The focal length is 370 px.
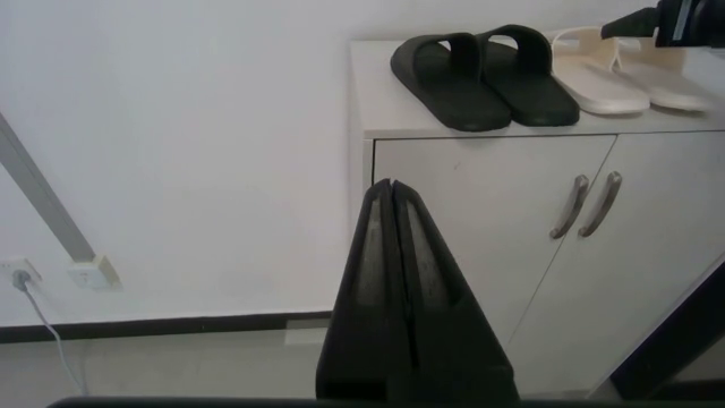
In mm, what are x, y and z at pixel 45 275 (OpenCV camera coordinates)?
(-686, 152, 803)

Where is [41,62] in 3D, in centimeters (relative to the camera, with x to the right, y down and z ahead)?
(-46.3, -20.9, 53.6)

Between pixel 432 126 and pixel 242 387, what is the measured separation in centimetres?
82.7

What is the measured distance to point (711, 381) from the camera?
2.626 feet

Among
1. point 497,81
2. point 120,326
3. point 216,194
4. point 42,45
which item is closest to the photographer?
point 497,81

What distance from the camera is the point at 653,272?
1.678 ft

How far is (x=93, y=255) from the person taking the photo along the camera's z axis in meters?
0.77

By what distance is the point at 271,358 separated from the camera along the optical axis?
3.056 ft

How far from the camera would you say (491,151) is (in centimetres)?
35.4

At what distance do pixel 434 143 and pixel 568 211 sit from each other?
194 millimetres

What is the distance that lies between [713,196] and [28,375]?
1.36 m

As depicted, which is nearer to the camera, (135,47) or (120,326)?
(135,47)

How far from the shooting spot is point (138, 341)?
94.5cm

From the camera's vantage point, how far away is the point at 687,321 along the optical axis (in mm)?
697

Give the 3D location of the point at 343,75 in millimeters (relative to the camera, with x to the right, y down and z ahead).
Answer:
(-25, -203, 574)

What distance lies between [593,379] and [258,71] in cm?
83.2

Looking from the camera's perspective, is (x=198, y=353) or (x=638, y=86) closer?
(x=638, y=86)

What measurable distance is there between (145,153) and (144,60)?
16.2cm

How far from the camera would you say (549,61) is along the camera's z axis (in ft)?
1.32

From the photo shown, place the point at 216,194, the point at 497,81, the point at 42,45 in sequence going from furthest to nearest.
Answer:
1. the point at 216,194
2. the point at 42,45
3. the point at 497,81

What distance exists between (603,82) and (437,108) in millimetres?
203

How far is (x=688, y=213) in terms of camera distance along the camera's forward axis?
0.44 metres

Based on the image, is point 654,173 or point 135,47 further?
point 135,47
